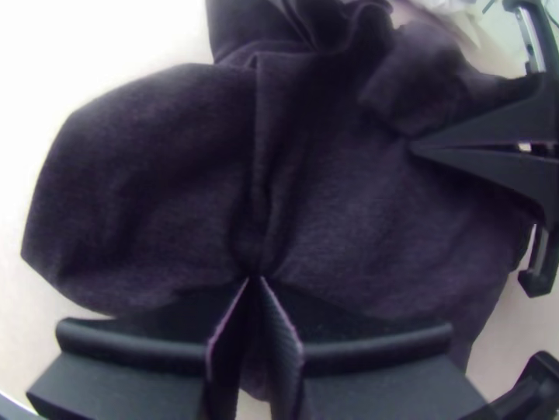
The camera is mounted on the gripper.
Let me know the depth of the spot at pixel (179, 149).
About 3.8in.
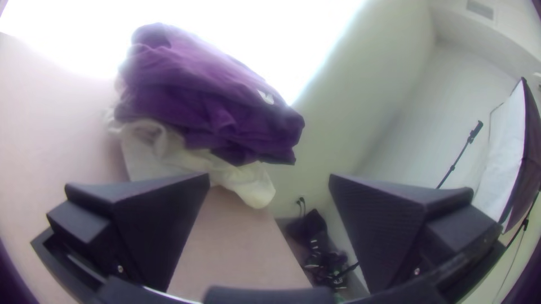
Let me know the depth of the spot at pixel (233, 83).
About 10.0in.
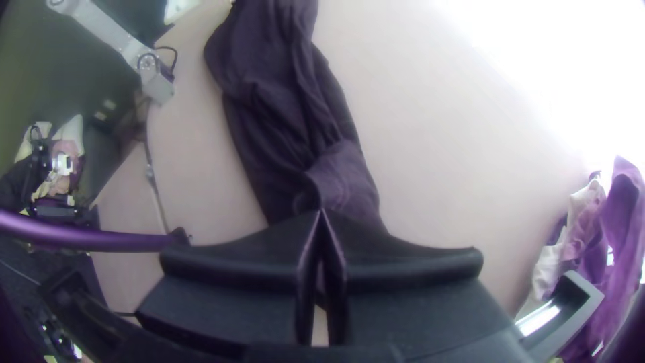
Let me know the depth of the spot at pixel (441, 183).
About 11.0in.
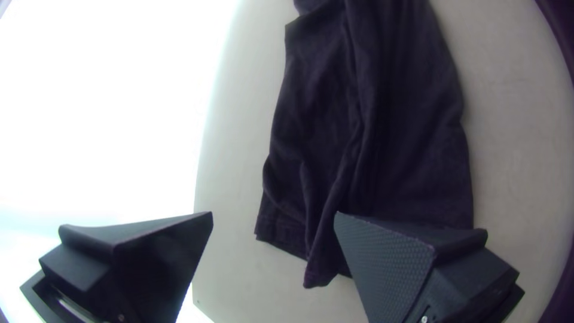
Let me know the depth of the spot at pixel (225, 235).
About 12.7in.
